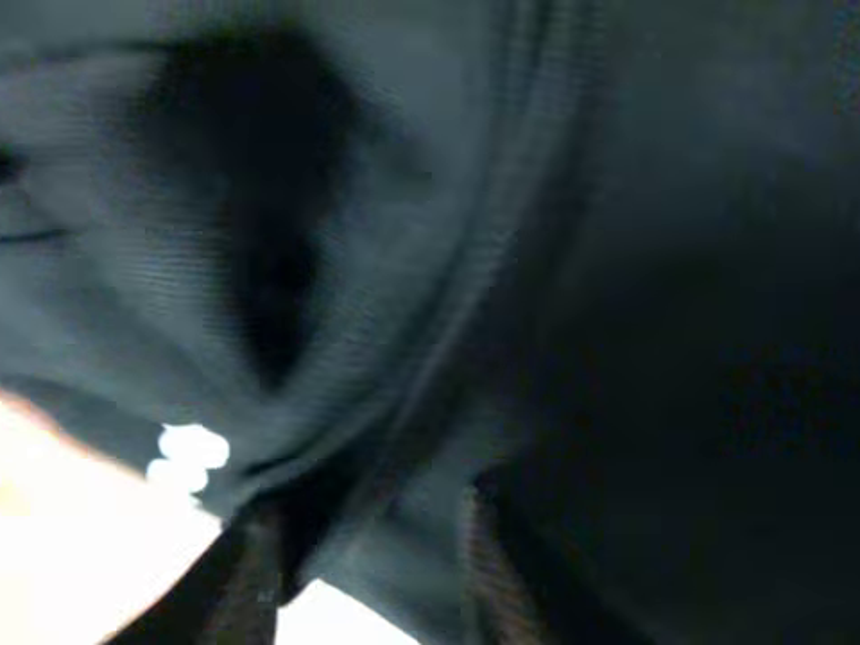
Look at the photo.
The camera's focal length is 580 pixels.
Say how far the tool tip is from the black cloth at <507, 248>. In centimetres, please. Roughly is fine.
5 centimetres

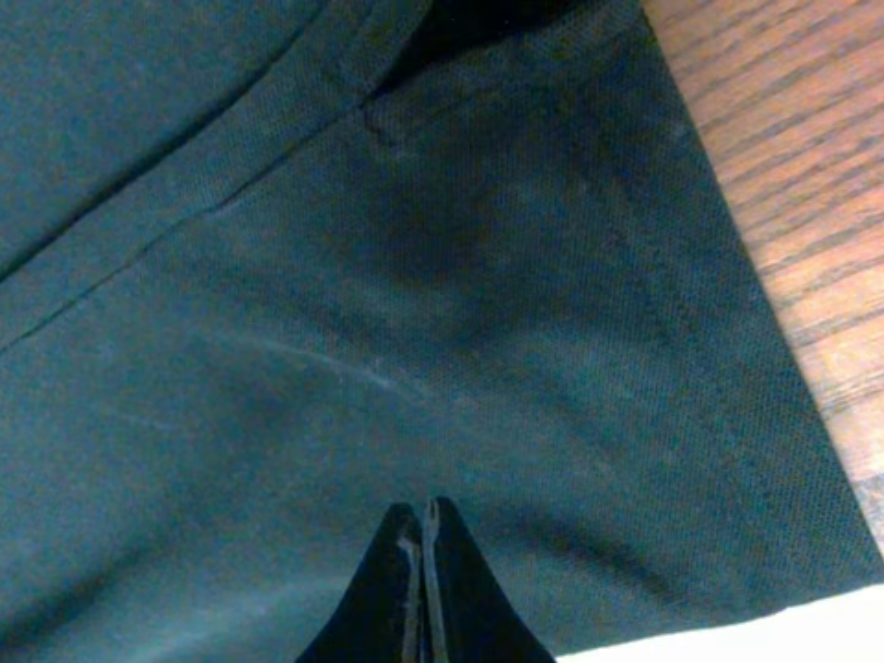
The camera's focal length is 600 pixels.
Say how far the tool tip is from the dark fabric at <407, 301>. In centimetres, please. Roughly is fine.
6 centimetres

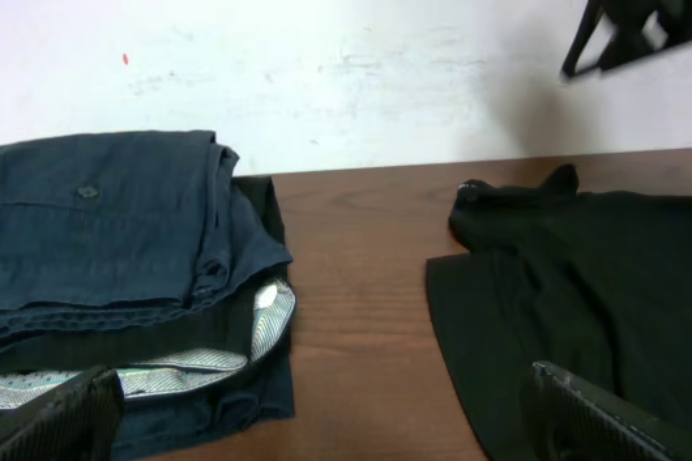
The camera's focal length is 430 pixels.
Say how far the tool tip is from the cloth at <77, 233>. In centimetres, please. Roughly is fine.
27 centimetres

